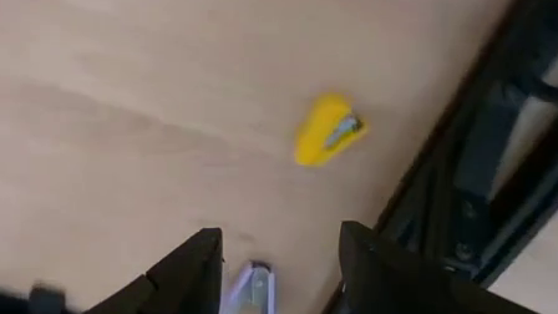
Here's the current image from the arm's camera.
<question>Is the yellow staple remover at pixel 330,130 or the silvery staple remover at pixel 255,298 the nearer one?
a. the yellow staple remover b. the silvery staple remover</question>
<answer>a.</answer>
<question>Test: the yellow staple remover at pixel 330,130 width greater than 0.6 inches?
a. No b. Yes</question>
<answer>b.</answer>
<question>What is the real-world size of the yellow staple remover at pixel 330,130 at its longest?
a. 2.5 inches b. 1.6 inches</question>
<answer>b.</answer>
